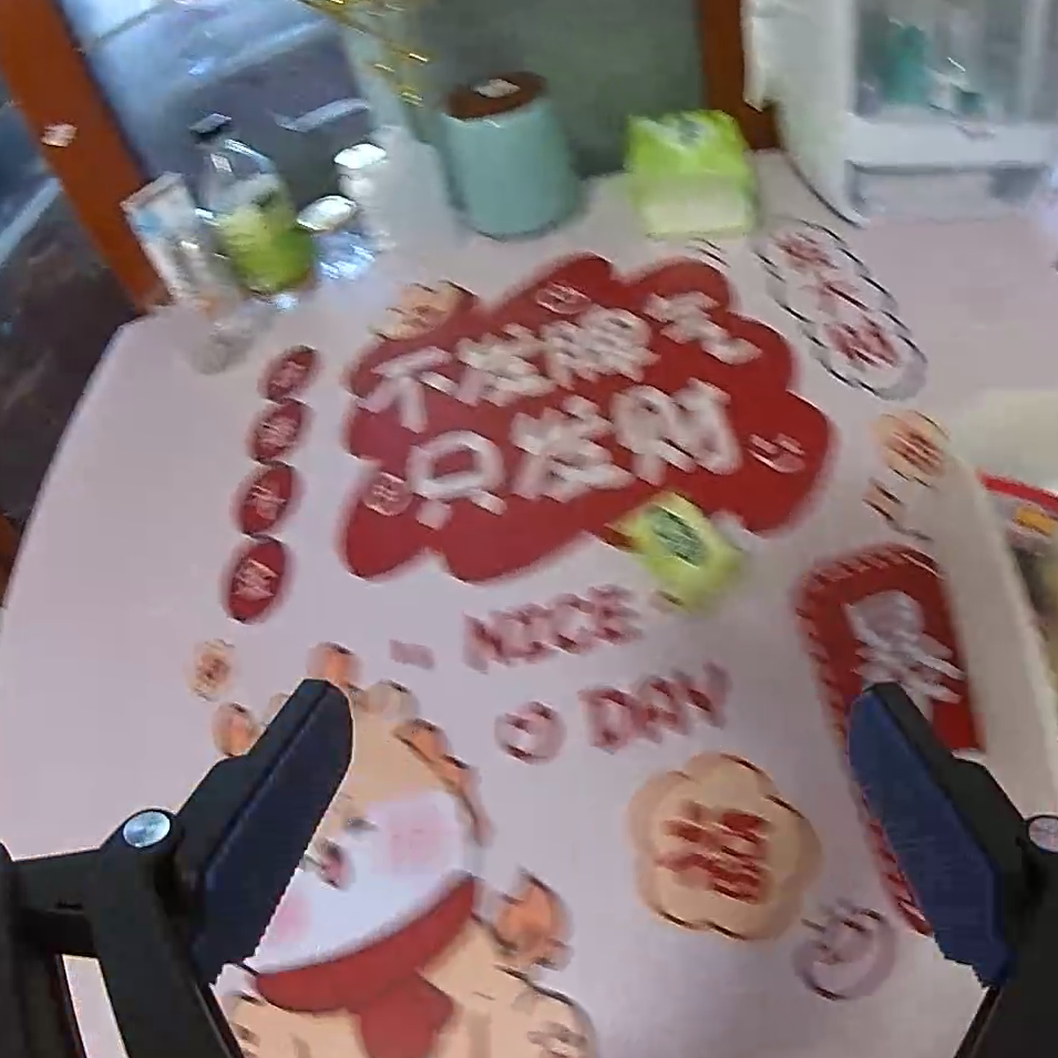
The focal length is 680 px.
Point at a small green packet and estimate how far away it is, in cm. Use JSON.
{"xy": [686, 548], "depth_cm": 36.5}
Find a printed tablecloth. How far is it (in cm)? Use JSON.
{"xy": [484, 419], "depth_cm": 46.5}
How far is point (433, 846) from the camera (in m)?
0.305
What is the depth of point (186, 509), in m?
0.467
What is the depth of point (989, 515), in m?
0.268
